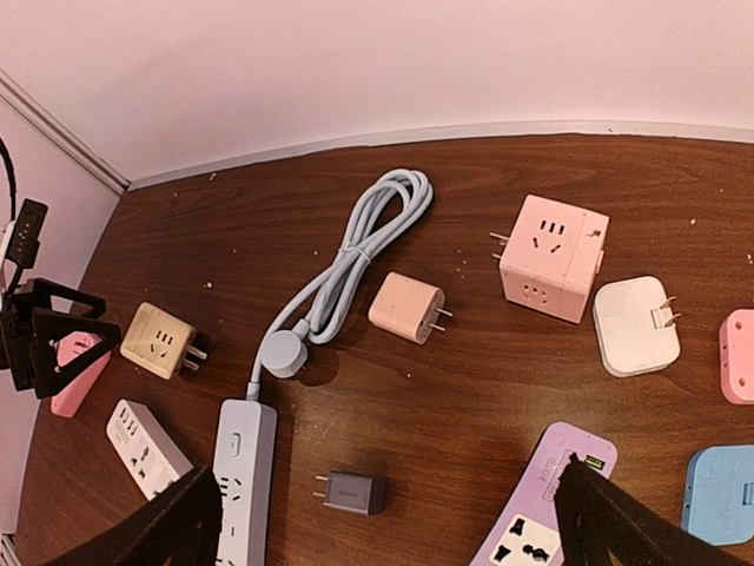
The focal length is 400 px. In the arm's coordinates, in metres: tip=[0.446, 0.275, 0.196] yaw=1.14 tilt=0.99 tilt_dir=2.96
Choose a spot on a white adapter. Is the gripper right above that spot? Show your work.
White adapter: pixel (153, 459)
Going straight down, the gripper lands at: (486, 488)
Offset right in the image ≈ -0.289 m
Offset up in the image ≈ 0.014 m
Image right, in the arm's axes = (cos(yaw), sin(yaw)) = (cos(1.14), sin(1.14)) = (0.418, 0.909)
Image up, in the arm's axes = (-sin(yaw), cos(yaw)) = (-0.909, 0.418)
Move = offset right × image right + offset up × image up = -0.289 × (0.418, 0.909) + 0.014 × (-0.909, 0.418) = (-0.134, -0.257) m
Target = tip + move = (0.446, 0.275) + (-0.134, -0.257) = (0.312, 0.018) m
Distance to move = √((-0.134)² + (-0.257)²) = 0.290 m
Lined up (within 0.02 m)? 0.290 ≥ 0.02, so no
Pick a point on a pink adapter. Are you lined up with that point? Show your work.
Pink adapter: pixel (550, 260)
Going straight down, the gripper lands at: (486, 488)
Offset right in the image ≈ 0.063 m
Offset up in the image ≈ 0.127 m
Image right, in the arm's axes = (cos(yaw), sin(yaw)) = (cos(1.14), sin(1.14)) = (0.418, 0.909)
Image up, in the arm's axes = (-sin(yaw), cos(yaw)) = (-0.909, 0.418)
Move = offset right × image right + offset up × image up = 0.063 × (0.418, 0.909) + 0.127 × (-0.909, 0.418) = (-0.089, 0.110) m
Target = tip + move = (0.446, 0.275) + (-0.089, 0.110) = (0.357, 0.385) m
Distance to move = √((-0.089)² + 0.110²) = 0.141 m
Lined up (within 0.02 m)? 0.141 ≥ 0.02, so no
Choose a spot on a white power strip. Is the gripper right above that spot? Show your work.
White power strip: pixel (244, 447)
Going straight down, the gripper lands at: (486, 488)
Offset right in the image ≈ -0.178 m
Offset up in the image ≈ 0.031 m
Image right, in the arm's axes = (cos(yaw), sin(yaw)) = (cos(1.14), sin(1.14)) = (0.418, 0.909)
Image up, in the arm's axes = (-sin(yaw), cos(yaw)) = (-0.909, 0.418)
Move = offset right × image right + offset up × image up = -0.178 × (0.418, 0.909) + 0.031 × (-0.909, 0.418) = (-0.103, -0.149) m
Target = tip + move = (0.446, 0.275) + (-0.103, -0.149) = (0.343, 0.126) m
Distance to move = √((-0.103)² + (-0.149)²) = 0.181 m
Lined up (within 0.02 m)? 0.181 ≥ 0.02, so no
